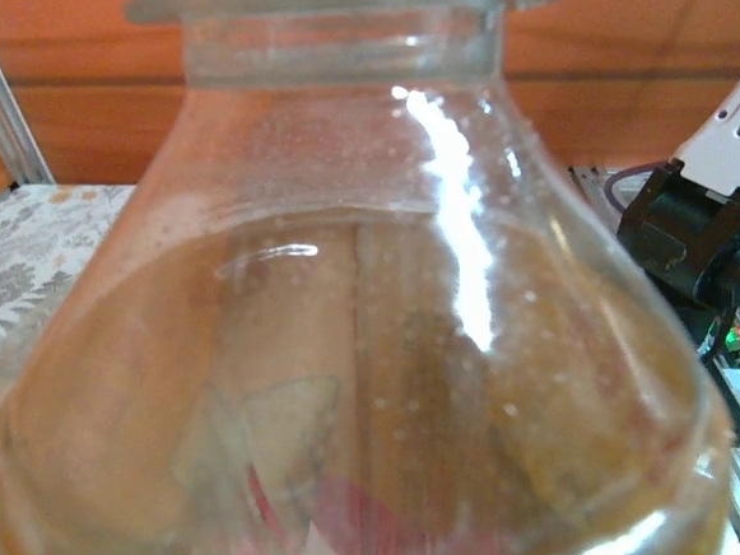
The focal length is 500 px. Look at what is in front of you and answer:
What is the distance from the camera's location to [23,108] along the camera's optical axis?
2.205 ft

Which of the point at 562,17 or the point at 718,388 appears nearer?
the point at 718,388

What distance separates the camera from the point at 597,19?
55.1 cm

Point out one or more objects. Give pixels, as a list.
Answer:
- amber bottle (358, 351)

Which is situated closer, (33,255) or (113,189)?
(33,255)

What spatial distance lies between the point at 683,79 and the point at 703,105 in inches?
1.79

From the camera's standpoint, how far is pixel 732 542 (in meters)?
0.302

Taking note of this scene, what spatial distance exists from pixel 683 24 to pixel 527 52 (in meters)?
0.166

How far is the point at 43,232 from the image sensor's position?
58.6 centimetres

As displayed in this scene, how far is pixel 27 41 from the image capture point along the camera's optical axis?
2.014 feet

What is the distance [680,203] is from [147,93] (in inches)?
24.30

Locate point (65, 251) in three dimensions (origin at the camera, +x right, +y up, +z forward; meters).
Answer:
(-0.347, 0.030, 0.555)

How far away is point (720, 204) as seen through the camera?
1.042 feet

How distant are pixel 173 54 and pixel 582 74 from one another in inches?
19.58

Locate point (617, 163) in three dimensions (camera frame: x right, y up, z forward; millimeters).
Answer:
(327, 151, 660)

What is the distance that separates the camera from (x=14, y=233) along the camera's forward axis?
585 millimetres

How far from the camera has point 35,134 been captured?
0.695m

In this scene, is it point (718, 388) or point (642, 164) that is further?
point (642, 164)
